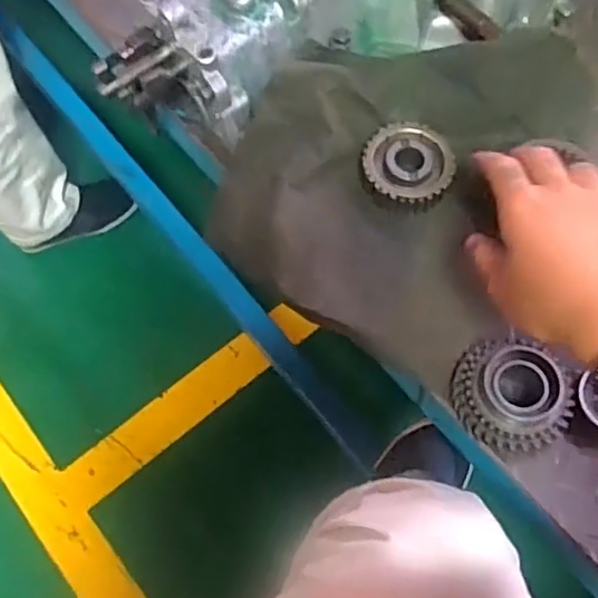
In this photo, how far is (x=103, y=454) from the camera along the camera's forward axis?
1.10m

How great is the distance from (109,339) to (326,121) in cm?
87.4

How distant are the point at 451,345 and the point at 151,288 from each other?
0.88 metres

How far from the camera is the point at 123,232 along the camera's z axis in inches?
50.58

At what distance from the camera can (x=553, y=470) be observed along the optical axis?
43.2cm

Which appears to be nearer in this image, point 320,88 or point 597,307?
point 597,307

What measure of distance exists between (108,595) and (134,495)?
0.547ft

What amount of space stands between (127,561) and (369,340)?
827 millimetres

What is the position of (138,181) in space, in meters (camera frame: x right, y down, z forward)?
(-0.265, -0.190, 1.095)

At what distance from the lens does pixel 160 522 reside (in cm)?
112.9

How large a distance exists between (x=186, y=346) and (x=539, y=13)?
0.85 meters

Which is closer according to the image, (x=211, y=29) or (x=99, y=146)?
(x=211, y=29)

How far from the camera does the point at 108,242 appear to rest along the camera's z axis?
128.5 centimetres

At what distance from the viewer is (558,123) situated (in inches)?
20.43

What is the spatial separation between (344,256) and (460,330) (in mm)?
104

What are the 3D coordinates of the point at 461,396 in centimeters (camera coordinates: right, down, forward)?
(11.0, 6.7, 43.8)

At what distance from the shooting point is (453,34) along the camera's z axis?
1.758 feet

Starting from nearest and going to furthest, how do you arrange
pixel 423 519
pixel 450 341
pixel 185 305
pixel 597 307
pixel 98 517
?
pixel 597 307 → pixel 423 519 → pixel 450 341 → pixel 98 517 → pixel 185 305

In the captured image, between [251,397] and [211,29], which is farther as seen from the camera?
[251,397]

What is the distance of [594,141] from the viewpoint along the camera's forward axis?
53.2cm

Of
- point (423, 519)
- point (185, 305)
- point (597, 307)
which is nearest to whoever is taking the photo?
point (597, 307)

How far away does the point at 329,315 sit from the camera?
47.7 centimetres

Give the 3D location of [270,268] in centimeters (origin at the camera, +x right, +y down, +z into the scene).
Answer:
(-2.1, -2.1, 48.6)
